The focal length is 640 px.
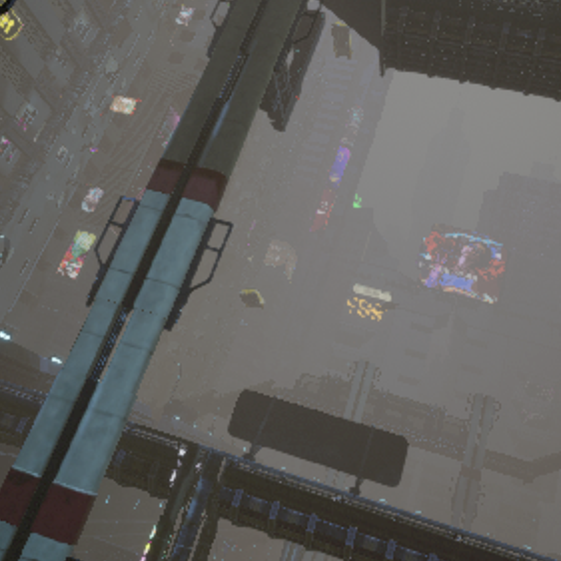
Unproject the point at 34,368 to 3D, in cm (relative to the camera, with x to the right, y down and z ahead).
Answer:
(-1286, 427, 3684)

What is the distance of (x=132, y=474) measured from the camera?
24413 millimetres

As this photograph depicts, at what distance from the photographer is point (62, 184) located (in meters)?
54.2

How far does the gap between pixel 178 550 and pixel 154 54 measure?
52.6m

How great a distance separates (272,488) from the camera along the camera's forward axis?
2293 cm

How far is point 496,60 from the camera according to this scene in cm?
2281

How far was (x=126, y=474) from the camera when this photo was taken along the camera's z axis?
80.3 ft

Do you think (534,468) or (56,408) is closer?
(56,408)

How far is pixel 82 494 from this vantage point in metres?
16.7

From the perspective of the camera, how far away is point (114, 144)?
2448 inches

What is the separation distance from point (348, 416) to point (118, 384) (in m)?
61.1

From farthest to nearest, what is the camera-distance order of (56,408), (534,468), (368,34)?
(534,468) > (368,34) > (56,408)

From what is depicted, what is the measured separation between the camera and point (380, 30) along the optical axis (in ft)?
80.4

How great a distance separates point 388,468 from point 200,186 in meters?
15.5

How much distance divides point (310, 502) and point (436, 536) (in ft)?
13.8

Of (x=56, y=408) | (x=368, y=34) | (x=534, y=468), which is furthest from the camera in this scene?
(x=534, y=468)

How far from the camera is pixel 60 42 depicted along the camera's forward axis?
151 feet

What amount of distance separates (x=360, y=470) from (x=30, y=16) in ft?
113

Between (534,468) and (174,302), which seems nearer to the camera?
(174,302)

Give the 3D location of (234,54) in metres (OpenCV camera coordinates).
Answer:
(-1.44, -7.58, 20.53)

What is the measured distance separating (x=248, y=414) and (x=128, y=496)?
2746cm

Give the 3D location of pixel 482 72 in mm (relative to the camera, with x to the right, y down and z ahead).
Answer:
(8030, -8283, 23631)
